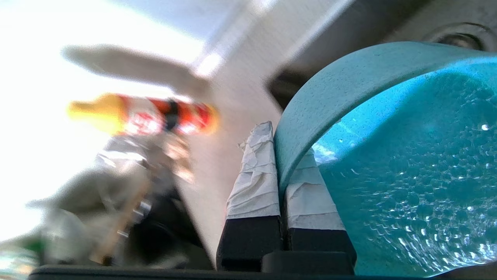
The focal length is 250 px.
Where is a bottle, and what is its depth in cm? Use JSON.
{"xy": [121, 115], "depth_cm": 31.5}
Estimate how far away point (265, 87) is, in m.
0.424
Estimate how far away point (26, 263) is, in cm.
67.2
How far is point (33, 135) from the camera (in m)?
0.397
